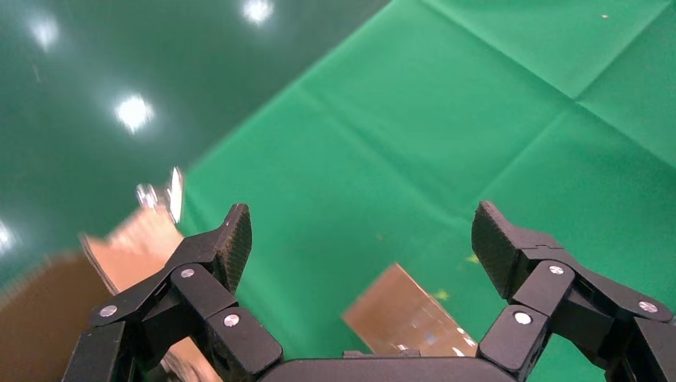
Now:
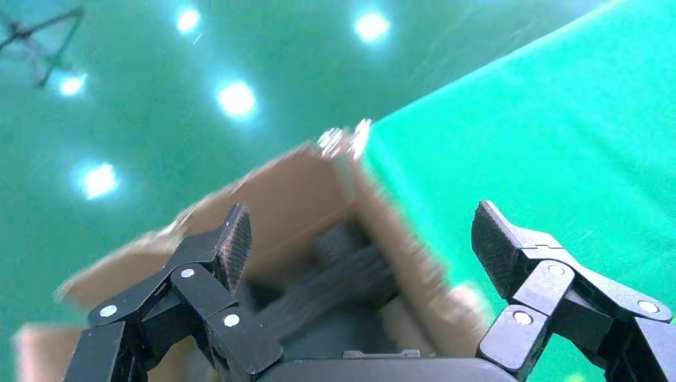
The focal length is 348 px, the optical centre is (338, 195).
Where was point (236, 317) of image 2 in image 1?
on the gripper
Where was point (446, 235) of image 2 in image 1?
[268, 276]
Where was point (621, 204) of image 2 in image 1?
[404, 201]
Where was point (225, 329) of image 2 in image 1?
on the gripper
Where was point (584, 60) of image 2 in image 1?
[355, 76]
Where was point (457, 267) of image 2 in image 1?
[285, 302]
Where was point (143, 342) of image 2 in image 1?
on the gripper
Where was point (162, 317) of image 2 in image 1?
on the gripper
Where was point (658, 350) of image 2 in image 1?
on the gripper
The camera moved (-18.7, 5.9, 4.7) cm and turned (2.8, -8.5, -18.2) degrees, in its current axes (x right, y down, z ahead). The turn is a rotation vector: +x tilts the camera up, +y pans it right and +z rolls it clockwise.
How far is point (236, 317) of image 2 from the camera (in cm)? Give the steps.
Match in image 1: it moves with the camera, so can't triangulate
Depth by eye ~ 8.7 cm
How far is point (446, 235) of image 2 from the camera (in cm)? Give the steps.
Match in image 1: (268, 276)
Lens distortion: small
With the camera's turn undone = (268, 276) rotated by (-2.8, 8.5, 18.2) degrees = (295, 274)
Parallax in x = 295 - 446 = -151 px
Pixels from centre = 295 - 338 = -43 px
Depth = (focal length * move right - pixels from centre * move ahead) / parallax = (348 * (-18.7) - (-43) * 4.7) / (-151) = (-6507.6 - (-202.1)) / (-151) = -6305.5 / (-151) = 41.8 cm
